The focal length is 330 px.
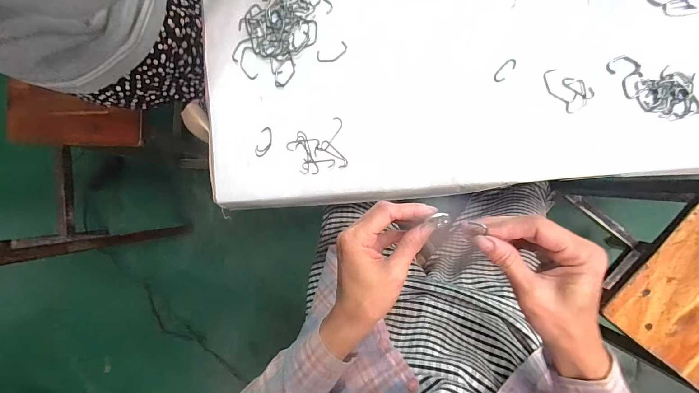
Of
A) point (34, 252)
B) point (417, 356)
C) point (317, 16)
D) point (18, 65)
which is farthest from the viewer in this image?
point (34, 252)

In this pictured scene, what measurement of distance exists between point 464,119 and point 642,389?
1278mm

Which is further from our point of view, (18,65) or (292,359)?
(18,65)

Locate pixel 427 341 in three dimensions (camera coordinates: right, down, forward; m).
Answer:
(0.086, 0.160, 0.358)

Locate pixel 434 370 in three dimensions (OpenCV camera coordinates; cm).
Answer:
(8.5, 17.4, 32.6)

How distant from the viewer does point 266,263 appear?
3.934ft

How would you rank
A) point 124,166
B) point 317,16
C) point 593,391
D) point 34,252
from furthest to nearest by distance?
1. point 124,166
2. point 34,252
3. point 317,16
4. point 593,391

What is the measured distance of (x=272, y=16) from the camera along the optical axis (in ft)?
1.321

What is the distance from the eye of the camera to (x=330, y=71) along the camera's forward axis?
396 mm

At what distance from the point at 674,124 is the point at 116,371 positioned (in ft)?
5.775

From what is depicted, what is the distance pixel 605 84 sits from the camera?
13.80 inches

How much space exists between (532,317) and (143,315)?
58.42 inches

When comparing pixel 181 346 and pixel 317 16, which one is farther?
pixel 181 346

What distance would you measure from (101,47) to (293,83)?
0.306 metres

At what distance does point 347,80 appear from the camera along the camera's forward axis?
1.285ft

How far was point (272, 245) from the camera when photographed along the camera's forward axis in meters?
1.179

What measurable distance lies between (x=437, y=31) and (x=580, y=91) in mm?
169

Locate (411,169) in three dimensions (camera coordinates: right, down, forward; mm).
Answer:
(72, -32, 382)

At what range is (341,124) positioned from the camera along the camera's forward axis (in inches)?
15.47

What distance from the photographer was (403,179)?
38.3 centimetres

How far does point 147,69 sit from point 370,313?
524 millimetres

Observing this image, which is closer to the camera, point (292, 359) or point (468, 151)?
point (292, 359)

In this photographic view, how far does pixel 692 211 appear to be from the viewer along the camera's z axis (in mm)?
476
